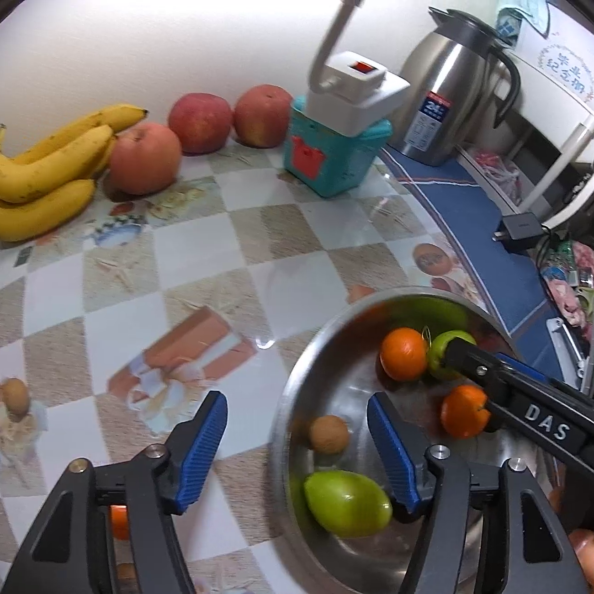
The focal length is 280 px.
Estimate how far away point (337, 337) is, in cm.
16.8
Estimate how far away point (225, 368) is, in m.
0.176
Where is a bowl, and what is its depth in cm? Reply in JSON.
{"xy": [334, 378], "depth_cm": 18.1}
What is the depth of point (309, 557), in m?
0.109
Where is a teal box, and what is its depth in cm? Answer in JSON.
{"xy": [331, 161], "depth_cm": 21.9}
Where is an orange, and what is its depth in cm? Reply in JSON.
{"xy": [402, 347], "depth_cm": 17.3}
